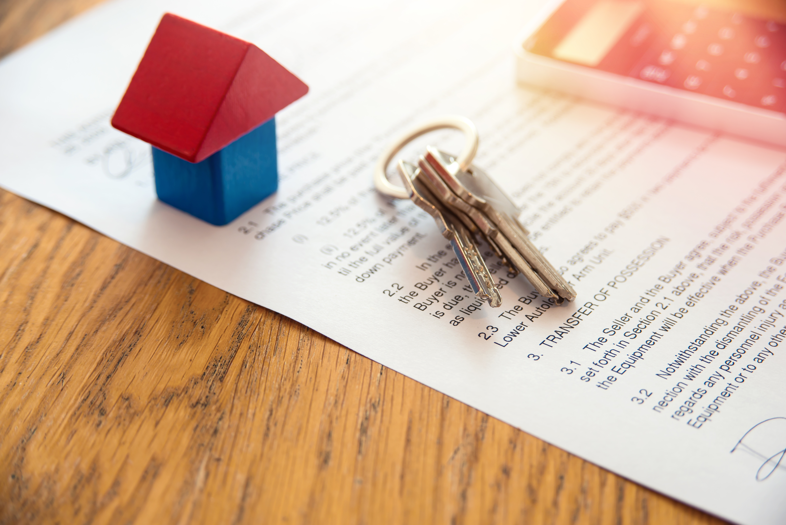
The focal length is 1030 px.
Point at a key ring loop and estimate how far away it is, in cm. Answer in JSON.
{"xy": [415, 134], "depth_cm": 26.4}
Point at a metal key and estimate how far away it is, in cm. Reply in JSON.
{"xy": [497, 218], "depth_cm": 23.6}
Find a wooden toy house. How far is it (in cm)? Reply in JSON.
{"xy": [207, 117], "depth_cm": 22.9}
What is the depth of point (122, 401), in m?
0.21
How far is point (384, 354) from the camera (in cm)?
22.1
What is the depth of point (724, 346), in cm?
22.5
